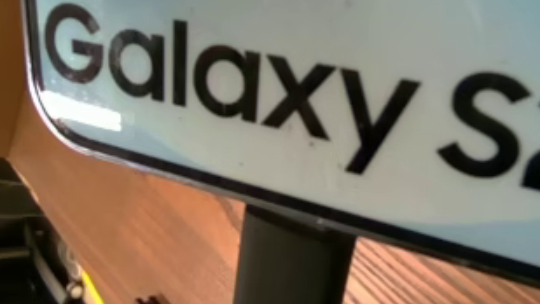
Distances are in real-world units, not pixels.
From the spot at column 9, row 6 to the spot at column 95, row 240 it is 12.3 inches.
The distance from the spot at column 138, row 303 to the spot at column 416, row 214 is 18.8 inches.
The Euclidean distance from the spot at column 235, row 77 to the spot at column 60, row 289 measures 89.4 inches.
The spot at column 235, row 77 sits 2.0 inches from the camera.
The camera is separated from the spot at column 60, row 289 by 83.4 inches.
